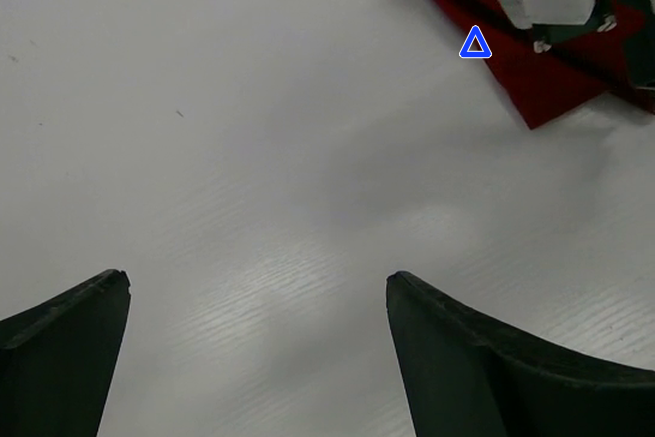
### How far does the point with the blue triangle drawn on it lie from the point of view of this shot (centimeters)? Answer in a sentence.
The point with the blue triangle drawn on it is at a depth of 31.1 centimetres.

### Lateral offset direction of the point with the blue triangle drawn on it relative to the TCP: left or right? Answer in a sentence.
Horizontally, the point with the blue triangle drawn on it is offset from the gripper to the right.

